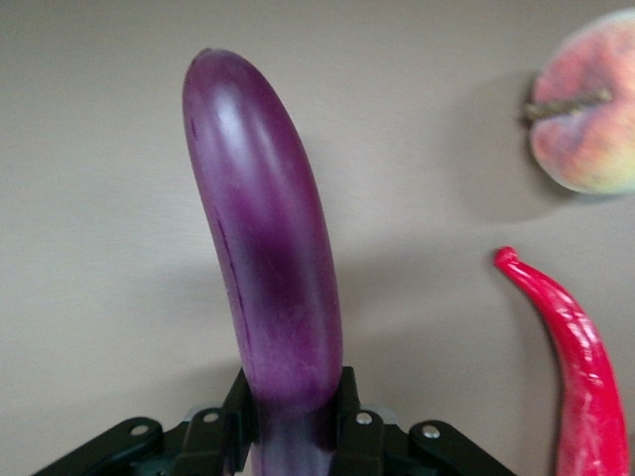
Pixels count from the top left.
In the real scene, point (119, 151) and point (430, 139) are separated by 0.167 m, point to point.
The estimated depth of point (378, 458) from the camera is 0.091 m.
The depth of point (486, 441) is 0.211 m.
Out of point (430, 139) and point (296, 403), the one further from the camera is point (430, 139).
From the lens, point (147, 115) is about 0.203 m away.
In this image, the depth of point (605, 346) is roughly 0.216 m.
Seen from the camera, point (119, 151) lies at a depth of 0.202 m.
